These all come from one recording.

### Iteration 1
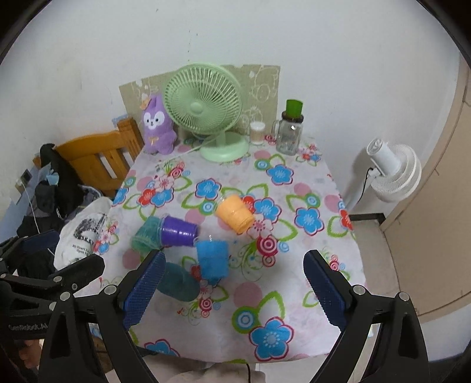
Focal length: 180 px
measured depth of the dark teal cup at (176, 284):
25.1 centimetres
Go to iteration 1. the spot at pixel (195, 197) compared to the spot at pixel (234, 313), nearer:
the spot at pixel (234, 313)

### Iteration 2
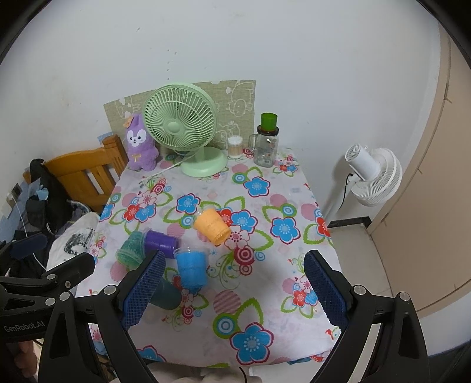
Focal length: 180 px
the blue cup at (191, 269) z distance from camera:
34.1 centimetres
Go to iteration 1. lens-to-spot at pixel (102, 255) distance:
38.6 centimetres
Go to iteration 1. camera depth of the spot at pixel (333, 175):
83.8 centimetres
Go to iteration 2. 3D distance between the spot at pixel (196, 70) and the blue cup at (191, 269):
59.9 centimetres
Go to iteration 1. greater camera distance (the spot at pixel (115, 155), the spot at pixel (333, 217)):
the spot at pixel (115, 155)
